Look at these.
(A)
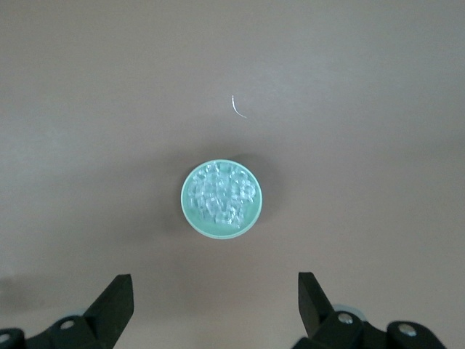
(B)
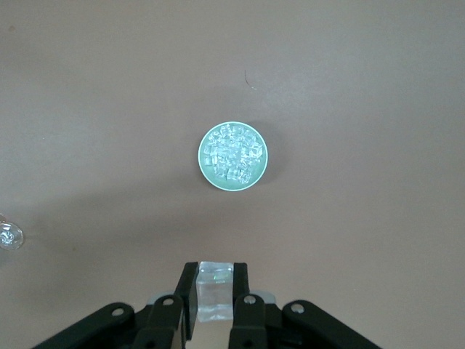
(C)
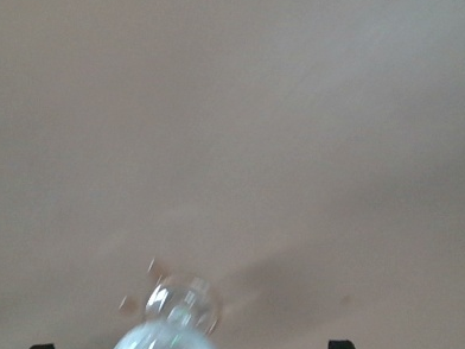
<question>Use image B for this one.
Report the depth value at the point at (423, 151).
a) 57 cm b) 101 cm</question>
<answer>a</answer>
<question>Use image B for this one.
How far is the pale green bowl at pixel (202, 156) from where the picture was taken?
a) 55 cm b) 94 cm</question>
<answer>a</answer>
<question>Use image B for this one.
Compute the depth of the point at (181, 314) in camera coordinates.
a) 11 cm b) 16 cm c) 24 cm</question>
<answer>a</answer>
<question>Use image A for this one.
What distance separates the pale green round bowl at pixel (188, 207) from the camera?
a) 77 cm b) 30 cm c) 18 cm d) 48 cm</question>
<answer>d</answer>
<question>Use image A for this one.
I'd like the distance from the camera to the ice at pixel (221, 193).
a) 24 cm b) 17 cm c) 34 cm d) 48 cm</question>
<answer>d</answer>
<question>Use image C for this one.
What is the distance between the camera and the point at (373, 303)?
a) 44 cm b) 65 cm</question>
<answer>a</answer>
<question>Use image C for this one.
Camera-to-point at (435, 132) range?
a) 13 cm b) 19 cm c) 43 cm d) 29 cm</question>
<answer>c</answer>
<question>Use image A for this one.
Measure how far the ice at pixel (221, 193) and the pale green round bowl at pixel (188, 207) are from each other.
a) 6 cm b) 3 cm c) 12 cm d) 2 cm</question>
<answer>a</answer>
